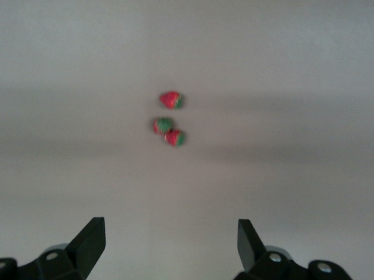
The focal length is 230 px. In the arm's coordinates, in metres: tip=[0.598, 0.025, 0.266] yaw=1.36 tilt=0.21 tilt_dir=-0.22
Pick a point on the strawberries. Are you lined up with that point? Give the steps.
Strawberries: at (163, 125)
Going straight down, the gripper lands at: (181, 126)
Offset right in the picture ≈ -0.031 m
Offset up in the picture ≈ 0.007 m
Picture right, in the arm's axes = (cos(yaw), sin(yaw)) = (cos(1.36), sin(1.36)) = (0.209, 0.978)
Picture up, in the arm's axes = (-sin(yaw), cos(yaw)) = (-0.978, 0.209)
Move = offset right * picture right + offset up * picture up = -0.031 * (0.209, 0.978) + 0.007 * (-0.978, 0.209) = (-0.013, -0.029) m
Goal = tip + move = (0.598, 0.025) + (-0.013, -0.029) = (0.585, -0.004) m
Length of the move = sqrt((-0.013)^2 + (-0.029)^2) = 0.032 m
Lined up (within 0.02 m)? 0.032 >= 0.02, so no
